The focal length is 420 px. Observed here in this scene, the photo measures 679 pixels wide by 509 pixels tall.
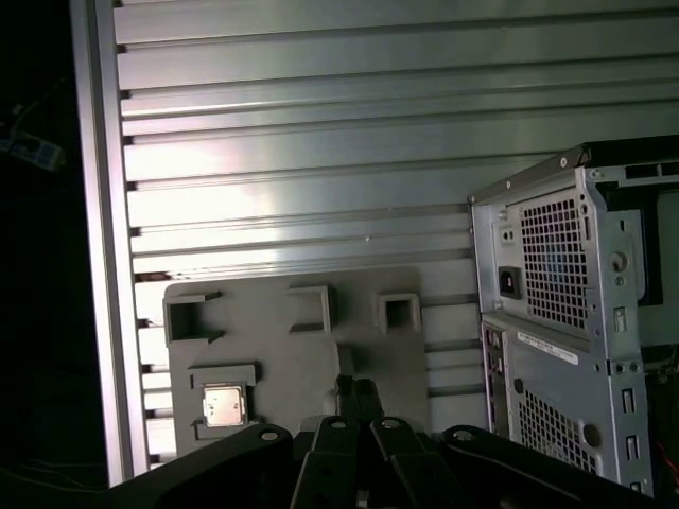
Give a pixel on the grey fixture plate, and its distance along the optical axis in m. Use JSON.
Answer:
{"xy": [276, 361], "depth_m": 0.358}

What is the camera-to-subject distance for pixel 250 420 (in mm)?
357

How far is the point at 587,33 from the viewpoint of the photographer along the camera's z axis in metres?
0.361

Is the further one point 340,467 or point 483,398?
point 483,398

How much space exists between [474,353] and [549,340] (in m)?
0.125

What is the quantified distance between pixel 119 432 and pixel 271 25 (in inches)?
14.86

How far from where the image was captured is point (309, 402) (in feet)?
1.177

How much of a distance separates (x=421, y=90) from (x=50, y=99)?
1.254 m

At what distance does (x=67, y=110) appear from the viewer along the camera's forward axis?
118.5 cm

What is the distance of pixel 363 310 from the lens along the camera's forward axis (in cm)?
36.0

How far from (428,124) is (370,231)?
0.105 meters

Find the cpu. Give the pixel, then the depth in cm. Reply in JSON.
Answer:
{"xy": [222, 404], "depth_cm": 34.5}

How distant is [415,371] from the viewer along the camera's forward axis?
36.0 centimetres

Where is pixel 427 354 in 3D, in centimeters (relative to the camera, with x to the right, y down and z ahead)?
(7.8, 8.0, 36.5)

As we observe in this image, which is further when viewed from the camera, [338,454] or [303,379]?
[303,379]

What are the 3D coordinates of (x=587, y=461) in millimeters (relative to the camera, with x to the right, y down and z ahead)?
(130, 104, 216)

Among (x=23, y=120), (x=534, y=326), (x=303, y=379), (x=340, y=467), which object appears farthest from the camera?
(x=23, y=120)

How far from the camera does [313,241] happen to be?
36.5 centimetres

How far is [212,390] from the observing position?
346 mm
